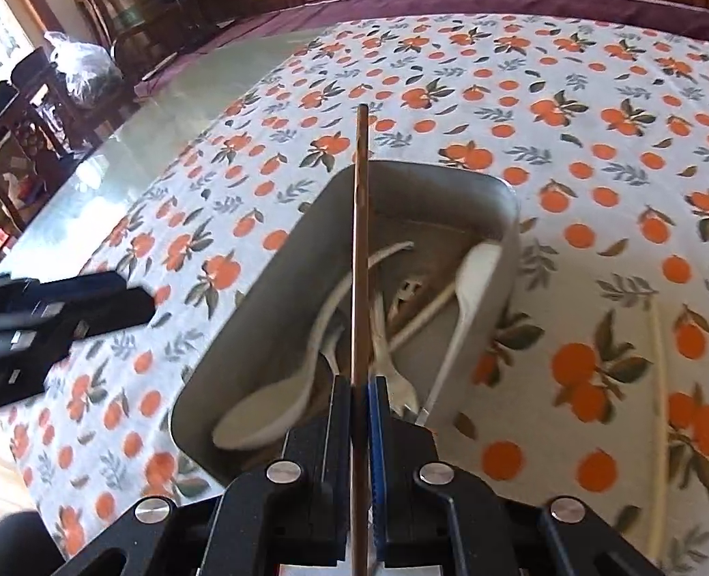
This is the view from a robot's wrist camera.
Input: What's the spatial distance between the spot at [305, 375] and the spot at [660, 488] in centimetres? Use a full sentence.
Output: The 3D distance between the spot at [305, 375] and the spot at [660, 488] comes to 20.3 centimetres.
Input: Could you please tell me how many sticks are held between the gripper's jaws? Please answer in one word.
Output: One
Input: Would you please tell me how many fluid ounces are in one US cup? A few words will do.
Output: 8 US fluid ounces
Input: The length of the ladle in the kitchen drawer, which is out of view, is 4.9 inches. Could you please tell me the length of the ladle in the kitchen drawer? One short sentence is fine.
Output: The ladle in the kitchen drawer is 4.9 inches long.
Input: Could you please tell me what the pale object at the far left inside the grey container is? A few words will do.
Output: A large spoon
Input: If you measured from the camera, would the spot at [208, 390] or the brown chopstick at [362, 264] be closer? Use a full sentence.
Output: The nearer to the camera, of the spot at [208, 390] and the brown chopstick at [362, 264], is the brown chopstick at [362, 264].
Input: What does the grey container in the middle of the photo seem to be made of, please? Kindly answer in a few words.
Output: It seems to be metal
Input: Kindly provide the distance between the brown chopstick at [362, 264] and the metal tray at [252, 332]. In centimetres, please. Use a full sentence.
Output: The brown chopstick at [362, 264] and the metal tray at [252, 332] sit about 11.4 centimetres from each other.
